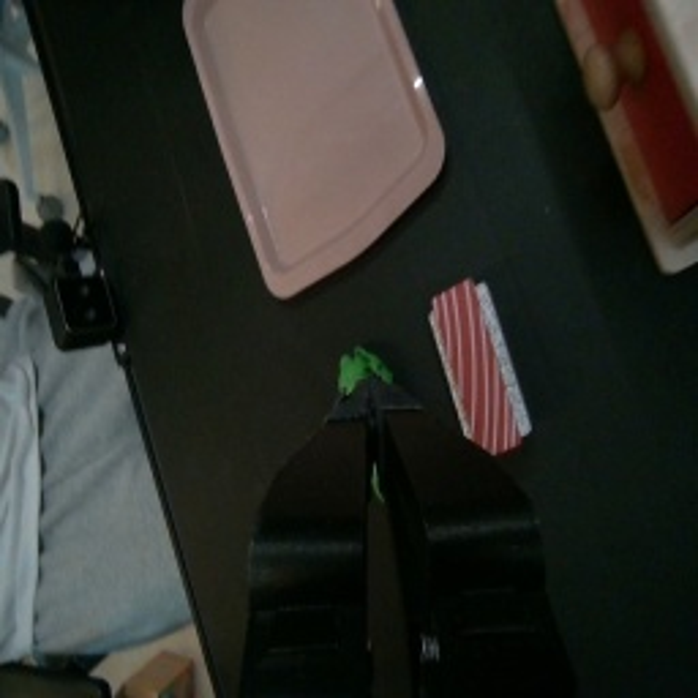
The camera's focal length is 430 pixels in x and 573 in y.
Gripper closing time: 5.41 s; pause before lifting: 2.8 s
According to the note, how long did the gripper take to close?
5.41 s
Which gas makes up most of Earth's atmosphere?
Nitrogen
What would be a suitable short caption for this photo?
Robot gripper working over a dark table
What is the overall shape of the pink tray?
Rectangular with rounded corners
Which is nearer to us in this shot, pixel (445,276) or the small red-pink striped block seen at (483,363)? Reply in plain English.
The small red-pink striped block seen at (483,363) is nearer the lens.
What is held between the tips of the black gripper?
A small green object
